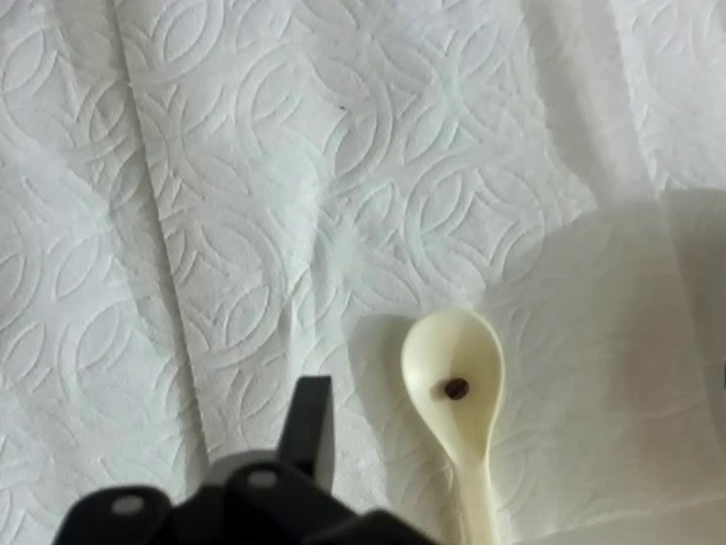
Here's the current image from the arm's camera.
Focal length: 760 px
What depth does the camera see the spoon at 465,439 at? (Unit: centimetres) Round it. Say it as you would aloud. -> twenty-seven centimetres
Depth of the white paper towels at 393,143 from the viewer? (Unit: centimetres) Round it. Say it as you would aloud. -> twenty-nine centimetres
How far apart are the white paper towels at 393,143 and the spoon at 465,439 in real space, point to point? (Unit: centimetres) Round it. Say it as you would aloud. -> eleven centimetres
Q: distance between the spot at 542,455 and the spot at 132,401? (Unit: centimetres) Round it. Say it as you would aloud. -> fifteen centimetres
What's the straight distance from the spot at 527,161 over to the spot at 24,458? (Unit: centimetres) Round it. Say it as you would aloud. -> twenty-one centimetres
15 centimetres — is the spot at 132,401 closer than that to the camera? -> no
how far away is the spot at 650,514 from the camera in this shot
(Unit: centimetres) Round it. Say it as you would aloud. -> twenty-seven centimetres
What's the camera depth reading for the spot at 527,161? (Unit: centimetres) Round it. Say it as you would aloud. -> twenty-eight centimetres
